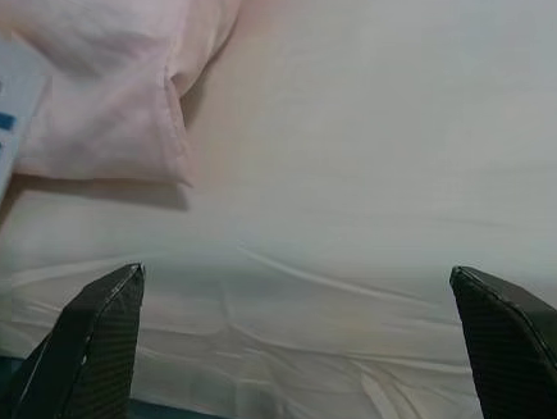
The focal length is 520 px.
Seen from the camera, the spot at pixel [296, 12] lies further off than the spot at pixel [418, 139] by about 0.08m.
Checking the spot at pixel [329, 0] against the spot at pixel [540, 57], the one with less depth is the spot at pixel [540, 57].
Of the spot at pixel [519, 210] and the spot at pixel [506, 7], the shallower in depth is the spot at pixel [519, 210].
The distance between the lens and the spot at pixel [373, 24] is 0.33m.
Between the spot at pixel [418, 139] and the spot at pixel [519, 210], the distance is 0.06m.
